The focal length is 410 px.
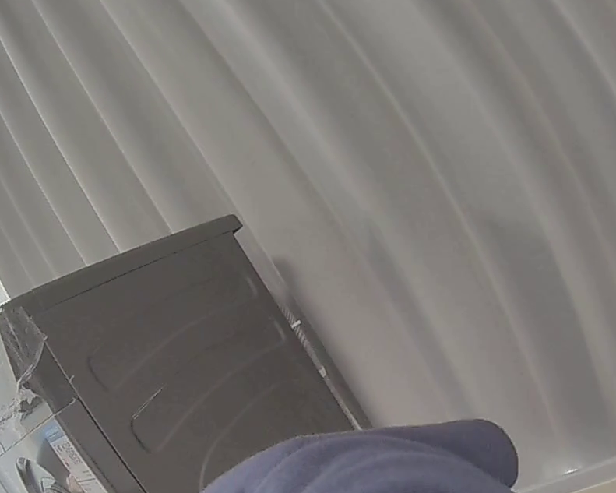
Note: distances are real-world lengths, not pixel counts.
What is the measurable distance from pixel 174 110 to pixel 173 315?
58.3 centimetres

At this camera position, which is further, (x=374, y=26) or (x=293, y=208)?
(x=293, y=208)

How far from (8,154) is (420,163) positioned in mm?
1310

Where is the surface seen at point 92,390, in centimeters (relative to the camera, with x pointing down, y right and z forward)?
(14.3, -22.2, 36.2)

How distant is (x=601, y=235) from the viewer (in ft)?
1.870

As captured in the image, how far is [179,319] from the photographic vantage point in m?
0.491

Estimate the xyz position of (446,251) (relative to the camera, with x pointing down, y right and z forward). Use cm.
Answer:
(0.5, 24.4, 70.2)

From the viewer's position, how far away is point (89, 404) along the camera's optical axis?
35.3cm

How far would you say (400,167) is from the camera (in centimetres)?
70.3

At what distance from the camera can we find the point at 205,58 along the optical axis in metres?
0.807

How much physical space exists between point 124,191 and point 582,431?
3.862 ft

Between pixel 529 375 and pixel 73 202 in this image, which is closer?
pixel 529 375

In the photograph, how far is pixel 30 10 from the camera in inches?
39.43

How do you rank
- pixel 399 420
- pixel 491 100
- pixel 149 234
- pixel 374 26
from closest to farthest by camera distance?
pixel 491 100, pixel 374 26, pixel 399 420, pixel 149 234

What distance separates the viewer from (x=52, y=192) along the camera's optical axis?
1.094 m

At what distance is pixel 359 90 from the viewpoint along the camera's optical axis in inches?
27.84

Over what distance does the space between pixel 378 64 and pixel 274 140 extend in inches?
9.81

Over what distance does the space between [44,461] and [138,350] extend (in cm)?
20.2

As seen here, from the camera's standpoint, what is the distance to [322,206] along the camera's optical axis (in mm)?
813

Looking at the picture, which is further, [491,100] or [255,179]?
[255,179]

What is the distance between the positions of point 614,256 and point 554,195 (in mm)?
146

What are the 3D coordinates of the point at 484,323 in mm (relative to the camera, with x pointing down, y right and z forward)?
(132, 323, 702)

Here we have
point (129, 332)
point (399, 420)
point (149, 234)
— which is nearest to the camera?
point (129, 332)
